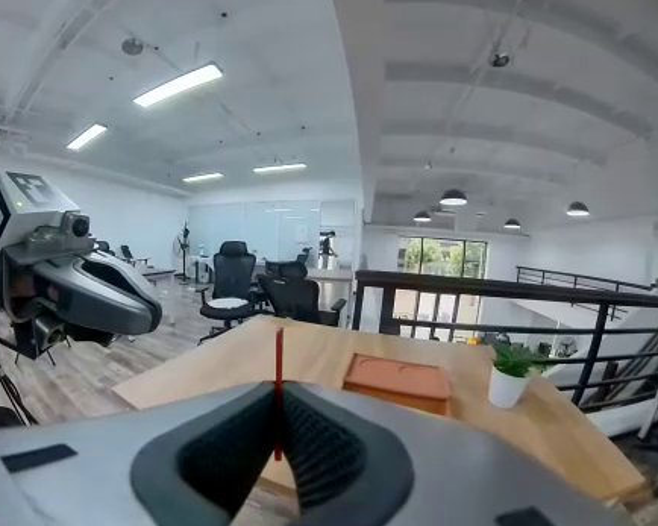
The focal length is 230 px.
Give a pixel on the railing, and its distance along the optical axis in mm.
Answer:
(473, 291), 1108 mm

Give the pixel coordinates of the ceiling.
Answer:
(517, 56)

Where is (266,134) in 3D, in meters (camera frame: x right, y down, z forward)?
(-1.312, -2.924, 4.611)

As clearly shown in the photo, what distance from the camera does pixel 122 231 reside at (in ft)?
13.090

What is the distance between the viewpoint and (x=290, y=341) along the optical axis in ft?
2.827

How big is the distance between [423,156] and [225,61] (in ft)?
15.407

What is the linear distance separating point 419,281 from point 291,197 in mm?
5145

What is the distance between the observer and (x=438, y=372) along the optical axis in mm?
573

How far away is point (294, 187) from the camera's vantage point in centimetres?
577.6

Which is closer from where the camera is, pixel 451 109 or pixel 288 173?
pixel 451 109

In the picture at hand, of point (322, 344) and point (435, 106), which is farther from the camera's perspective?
point (435, 106)

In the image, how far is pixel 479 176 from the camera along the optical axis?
18.620 ft

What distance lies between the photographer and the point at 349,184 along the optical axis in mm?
5786

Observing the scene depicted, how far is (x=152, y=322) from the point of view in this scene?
0.448 ft

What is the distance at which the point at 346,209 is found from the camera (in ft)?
19.127

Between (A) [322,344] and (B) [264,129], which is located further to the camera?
(B) [264,129]

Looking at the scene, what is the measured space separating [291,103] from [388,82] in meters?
1.736

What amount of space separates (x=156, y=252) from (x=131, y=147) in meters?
2.816

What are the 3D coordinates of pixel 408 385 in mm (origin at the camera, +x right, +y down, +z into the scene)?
(199, 289, 511)
